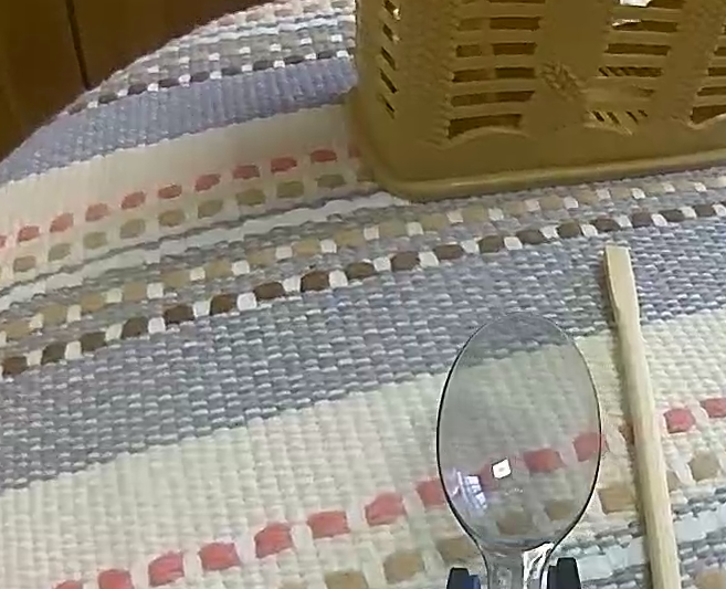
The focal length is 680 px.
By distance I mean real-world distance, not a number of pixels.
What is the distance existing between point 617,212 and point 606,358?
0.196 ft

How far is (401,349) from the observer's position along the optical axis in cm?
17.1

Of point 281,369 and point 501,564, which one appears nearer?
point 501,564

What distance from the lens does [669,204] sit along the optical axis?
0.208 meters

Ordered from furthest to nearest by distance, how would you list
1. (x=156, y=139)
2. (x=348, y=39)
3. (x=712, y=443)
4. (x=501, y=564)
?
(x=348, y=39), (x=156, y=139), (x=712, y=443), (x=501, y=564)

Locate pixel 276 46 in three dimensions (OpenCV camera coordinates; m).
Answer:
(-0.040, -0.105, 0.275)

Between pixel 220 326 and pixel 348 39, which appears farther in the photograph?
pixel 348 39

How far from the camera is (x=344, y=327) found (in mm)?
177

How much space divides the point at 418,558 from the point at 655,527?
0.176 feet

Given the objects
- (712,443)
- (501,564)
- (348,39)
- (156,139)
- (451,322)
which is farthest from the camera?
(348,39)

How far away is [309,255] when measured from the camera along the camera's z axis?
193 millimetres

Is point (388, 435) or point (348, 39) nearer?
point (388, 435)

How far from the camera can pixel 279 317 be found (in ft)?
0.590

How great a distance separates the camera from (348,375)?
167 millimetres

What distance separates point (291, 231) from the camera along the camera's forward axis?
0.201 m

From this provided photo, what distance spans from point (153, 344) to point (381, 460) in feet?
0.230

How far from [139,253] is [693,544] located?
17.1 centimetres

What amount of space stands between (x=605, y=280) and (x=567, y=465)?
67 millimetres

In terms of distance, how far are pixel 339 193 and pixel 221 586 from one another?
12.2 cm

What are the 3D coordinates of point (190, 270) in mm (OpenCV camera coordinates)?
(-50, -8, 193)

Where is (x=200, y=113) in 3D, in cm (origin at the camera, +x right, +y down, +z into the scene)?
(-6.2, -6.8, 24.5)

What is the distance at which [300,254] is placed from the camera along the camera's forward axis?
0.194 metres

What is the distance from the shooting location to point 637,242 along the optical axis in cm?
19.6
